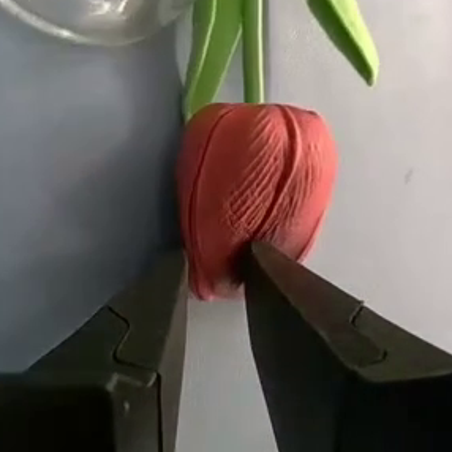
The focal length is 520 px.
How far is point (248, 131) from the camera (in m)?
0.102
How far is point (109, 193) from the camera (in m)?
0.107
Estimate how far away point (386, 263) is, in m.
0.159
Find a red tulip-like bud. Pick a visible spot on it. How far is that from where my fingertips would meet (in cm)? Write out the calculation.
Where the fingertips would meet: pixel (228, 267), depth ≈ 10.9 cm
Red tulip-like bud: pixel (259, 155), depth ≈ 10.2 cm
Ahead = object depth - fingertip depth = 10.2 - 10.9 = -0.7 cm
Right of the fingertips ≈ 0.6 cm
Down from the fingertips ≈ -2.3 cm
Straight-line distance = √(ahead² + right² + down²) = √((-0.7)² + 0.6² + (-2.3)²) = 2.5 cm
